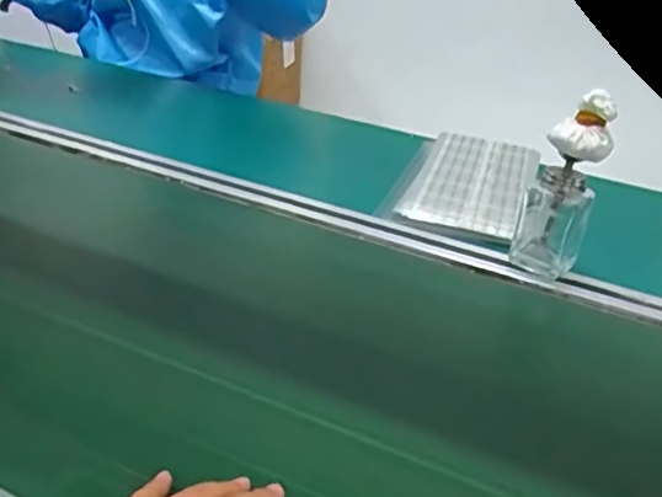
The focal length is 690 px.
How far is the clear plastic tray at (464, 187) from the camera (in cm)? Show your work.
Endpoints: (401, 177), (520, 207)
Real span ≈ 14.9 cm
Span in pixels = √((520 - 401)² + (207 - 177)²) = 123 px
Distance = focal length × real span / span in pixels = 690 × 14.9 / 123 = 83.6 cm
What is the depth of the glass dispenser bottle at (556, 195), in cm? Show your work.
Endpoints: (597, 88), (535, 275)
Real span ≈ 18.4 cm
Span in pixels = √((597 - 535)² + (275 - 88)²) = 197 px
Distance = focal length × real span / span in pixels = 690 × 18.4 / 197 = 64.4 cm
